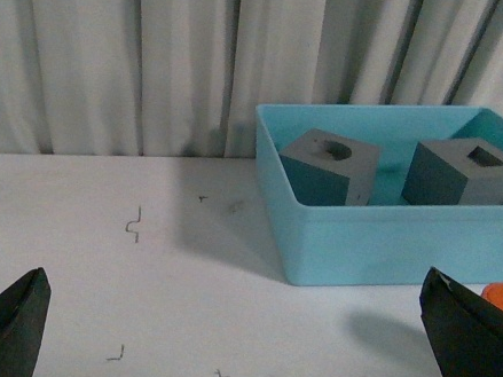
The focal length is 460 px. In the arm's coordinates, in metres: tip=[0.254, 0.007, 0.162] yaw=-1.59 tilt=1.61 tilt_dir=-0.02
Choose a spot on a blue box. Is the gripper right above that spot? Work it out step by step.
Blue box: at (317, 251)
Spot straight below the gripper: below the image
Gap right in the image: about 0.126 m
Gap up in the image: about 0.267 m
Image right, in the arm's axes = (cos(yaw), sin(yaw)) = (cos(-1.59), sin(-1.59)) = (-0.019, -1.000)
Image up, in the arm's axes = (-sin(yaw), cos(yaw)) = (1.000, -0.019)
Move = gap right * image right + gap up * image up = 0.126 * (-0.019, -1.000) + 0.267 * (1.000, -0.019) = (0.265, -0.131) m
New position = tip + move = (0.254, 0.007) + (0.265, -0.131) = (0.519, -0.124) m
Distance to move = sqrt(0.265^2 + (-0.131)^2) = 0.296 m
Lined up (within 0.02 m)? 0.296 >= 0.02, so no
